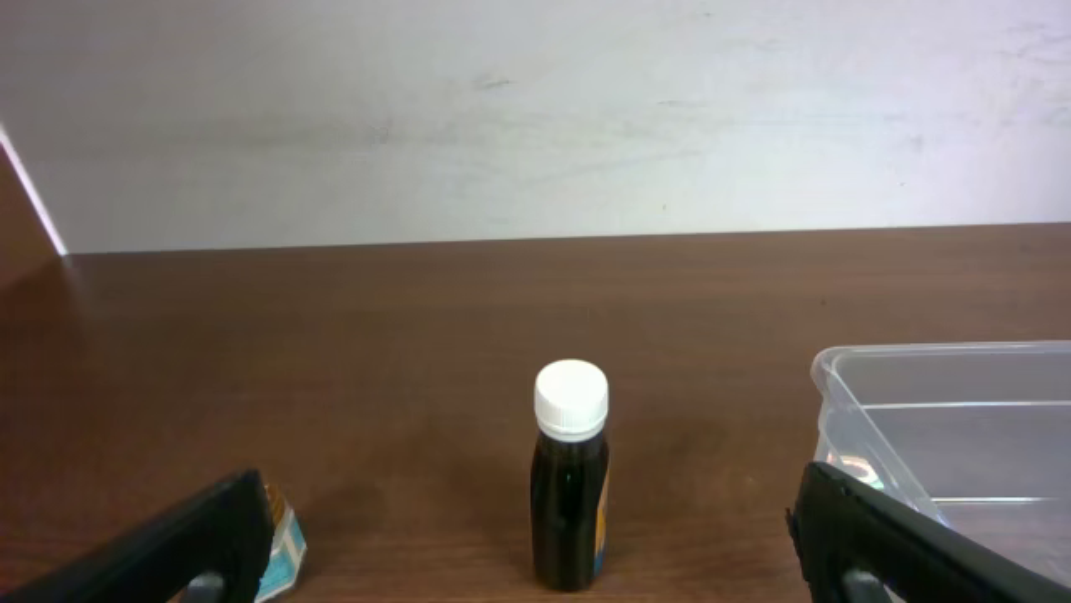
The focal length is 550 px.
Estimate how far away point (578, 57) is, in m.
0.534
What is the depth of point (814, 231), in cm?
62.0
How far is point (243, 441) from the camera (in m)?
0.355
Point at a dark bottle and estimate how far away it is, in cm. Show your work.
Location: (571, 463)
Edge pixels: (533, 474), (606, 477)
Size in pixels = √((606 − 533)² + (477 − 474)²) = 73 px
Physical size ≈ 3.1 cm
Depth = focal length × physical size ÷ size in pixels = 550 × 3.1 ÷ 73 = 23.4 cm
